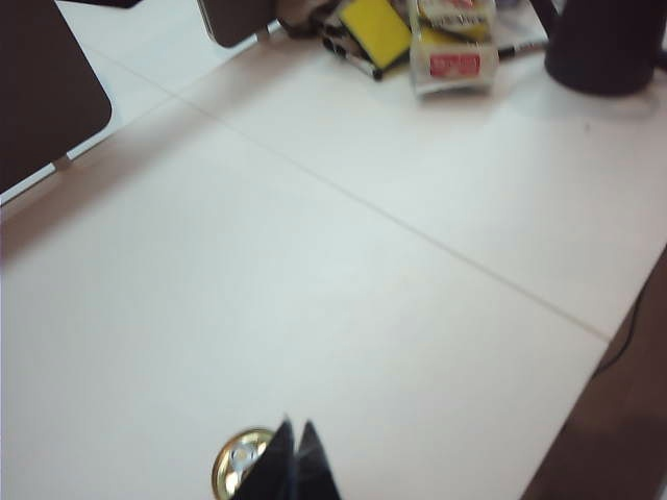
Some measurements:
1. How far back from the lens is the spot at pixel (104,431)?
44.1 centimeters
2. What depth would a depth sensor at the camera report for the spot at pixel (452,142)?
63.8 centimeters
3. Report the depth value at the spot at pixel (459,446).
40.2 centimeters
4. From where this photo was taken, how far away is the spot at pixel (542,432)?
40.2 centimeters
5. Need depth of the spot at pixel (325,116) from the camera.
70.2 centimeters
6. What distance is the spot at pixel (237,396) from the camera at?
44.9 centimeters
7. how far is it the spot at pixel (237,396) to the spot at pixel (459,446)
20.6 centimeters
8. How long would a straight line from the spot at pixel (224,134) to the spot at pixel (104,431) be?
42.8 centimeters
